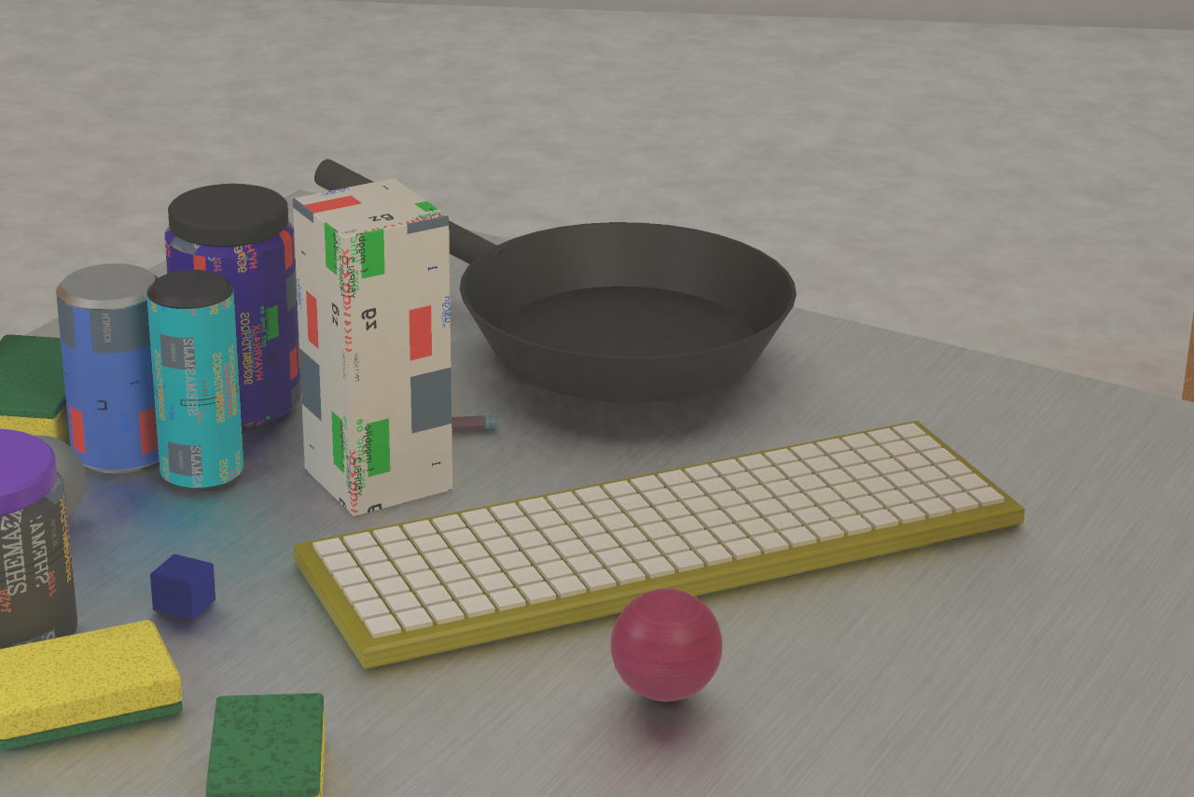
distance camera the block seen at column 183, row 587
~139 cm
In this picture, how far from the camera is the spot at column 576, row 337?
~174 cm
How far is the spot at column 991, row 101 from me, looking through this camera?
~413 cm
Along the viewing direction, how far away is the ball seen at column 666, row 645?
~130 cm
Going by depth from the camera, is the can seen at column 196, row 379 the nearer one relative to the spot at column 290, row 38? Write 1 for yes and 0 for no.
1
From where this photo was taken, how far away is the pan seen at column 617, row 304?
~180 cm
Now find how far the block seen at column 183, row 587 is from the can seen at column 196, row 379.
~16 cm
